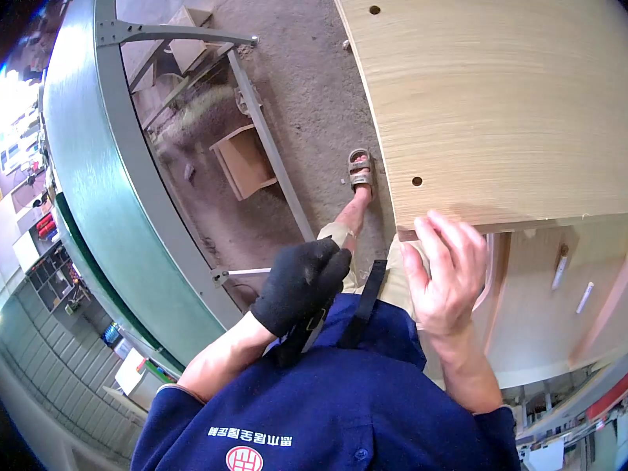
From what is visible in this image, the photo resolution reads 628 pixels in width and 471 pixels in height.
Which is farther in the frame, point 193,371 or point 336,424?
point 193,371

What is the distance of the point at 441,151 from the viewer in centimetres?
21.2

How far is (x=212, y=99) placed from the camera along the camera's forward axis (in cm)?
114.7

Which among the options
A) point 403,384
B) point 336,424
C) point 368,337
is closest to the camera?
point 336,424

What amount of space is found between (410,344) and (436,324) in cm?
20.7

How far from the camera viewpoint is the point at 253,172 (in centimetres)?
111.8

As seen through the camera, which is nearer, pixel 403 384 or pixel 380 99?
pixel 380 99

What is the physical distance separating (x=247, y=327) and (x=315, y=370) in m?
0.100

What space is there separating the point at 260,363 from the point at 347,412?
133 millimetres

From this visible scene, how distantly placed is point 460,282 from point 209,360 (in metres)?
0.310

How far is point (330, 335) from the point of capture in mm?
400

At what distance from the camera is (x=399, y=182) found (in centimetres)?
24.8

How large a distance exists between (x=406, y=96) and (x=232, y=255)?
1.796 m

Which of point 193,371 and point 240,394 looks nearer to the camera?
point 240,394

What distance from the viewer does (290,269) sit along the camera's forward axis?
0.865 feet

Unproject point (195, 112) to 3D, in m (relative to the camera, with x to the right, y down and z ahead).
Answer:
(-0.743, -0.752, 1.221)

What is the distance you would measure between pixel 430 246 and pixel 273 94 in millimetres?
1144

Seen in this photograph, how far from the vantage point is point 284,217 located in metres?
1.447

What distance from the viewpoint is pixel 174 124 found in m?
1.311

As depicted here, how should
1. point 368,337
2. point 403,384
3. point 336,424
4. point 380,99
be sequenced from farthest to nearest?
1. point 368,337
2. point 403,384
3. point 380,99
4. point 336,424

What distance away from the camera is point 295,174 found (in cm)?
128.6

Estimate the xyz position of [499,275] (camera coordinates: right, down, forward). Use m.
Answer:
(0.306, 0.067, 0.310)

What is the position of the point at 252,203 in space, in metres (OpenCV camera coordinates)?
(-0.392, -0.200, 1.502)
